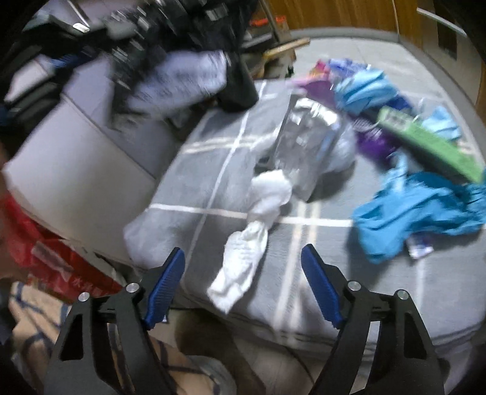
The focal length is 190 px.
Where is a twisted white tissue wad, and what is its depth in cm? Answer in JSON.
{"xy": [267, 194], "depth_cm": 18.1}
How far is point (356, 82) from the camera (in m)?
0.158
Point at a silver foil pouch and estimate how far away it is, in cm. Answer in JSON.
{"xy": [307, 137], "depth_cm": 17.3}
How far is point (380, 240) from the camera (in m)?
0.096
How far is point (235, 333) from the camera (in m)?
0.339
